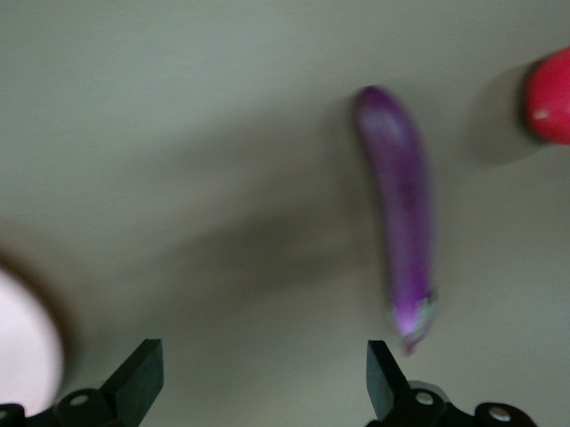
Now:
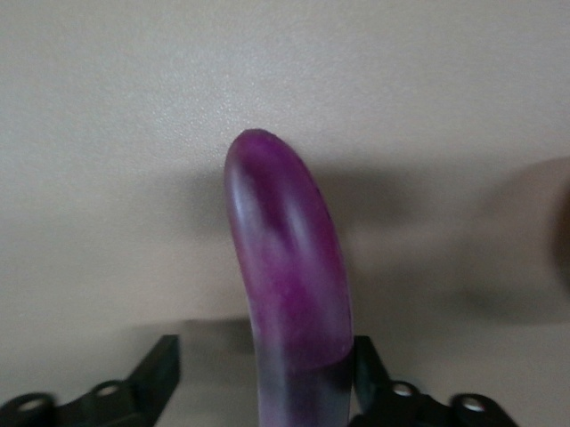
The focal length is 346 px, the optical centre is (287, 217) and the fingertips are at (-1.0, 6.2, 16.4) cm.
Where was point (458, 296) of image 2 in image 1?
[466, 146]
